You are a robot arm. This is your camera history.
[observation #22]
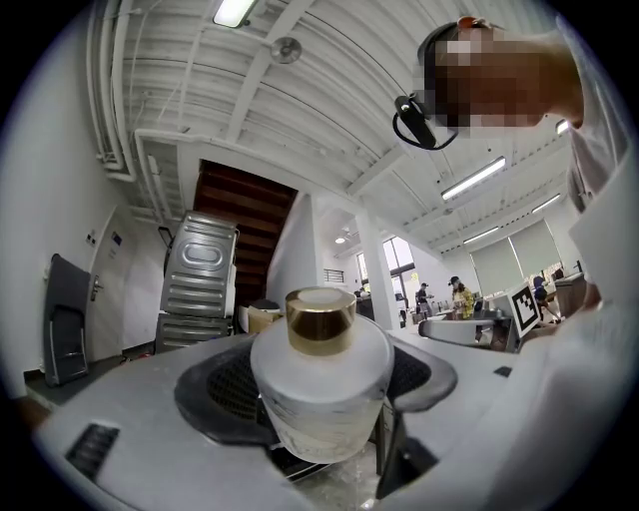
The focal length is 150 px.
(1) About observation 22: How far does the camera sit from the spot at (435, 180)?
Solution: approximately 1.97 m
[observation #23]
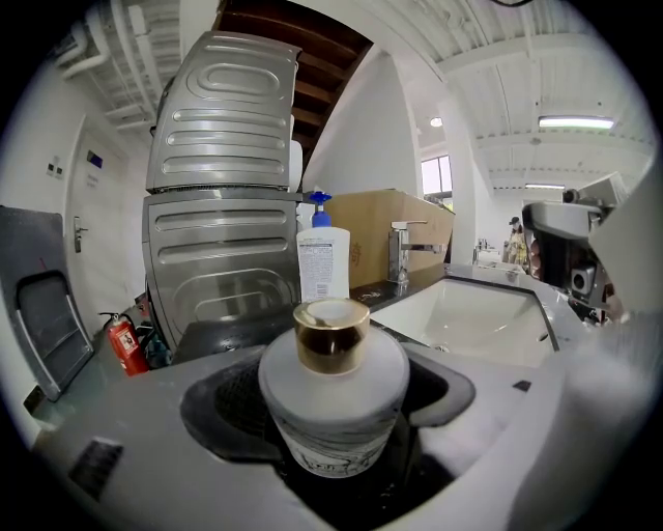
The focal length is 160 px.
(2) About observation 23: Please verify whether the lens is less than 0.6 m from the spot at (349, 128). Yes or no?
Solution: no
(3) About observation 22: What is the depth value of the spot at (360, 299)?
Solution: approximately 1.91 m
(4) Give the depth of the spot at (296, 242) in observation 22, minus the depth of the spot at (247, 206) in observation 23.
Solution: 1.62 m
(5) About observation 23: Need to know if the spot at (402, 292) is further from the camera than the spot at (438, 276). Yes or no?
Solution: no
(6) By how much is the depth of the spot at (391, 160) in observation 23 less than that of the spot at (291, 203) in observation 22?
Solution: 1.09 m
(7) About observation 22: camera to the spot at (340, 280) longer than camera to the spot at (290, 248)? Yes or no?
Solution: yes
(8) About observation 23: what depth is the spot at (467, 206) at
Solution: approximately 1.22 m
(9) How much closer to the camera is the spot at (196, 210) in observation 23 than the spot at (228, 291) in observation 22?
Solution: 0.69 m
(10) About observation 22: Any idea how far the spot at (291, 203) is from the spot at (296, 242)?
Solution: approximately 0.57 m
